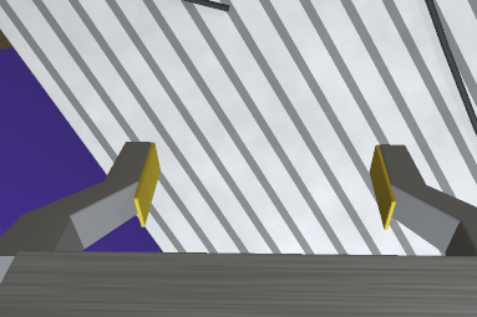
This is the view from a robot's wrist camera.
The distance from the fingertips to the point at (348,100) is 18.8cm.
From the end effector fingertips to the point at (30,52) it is 27.1cm.
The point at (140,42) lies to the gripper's left.
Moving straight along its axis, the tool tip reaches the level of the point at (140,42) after 18.3cm.
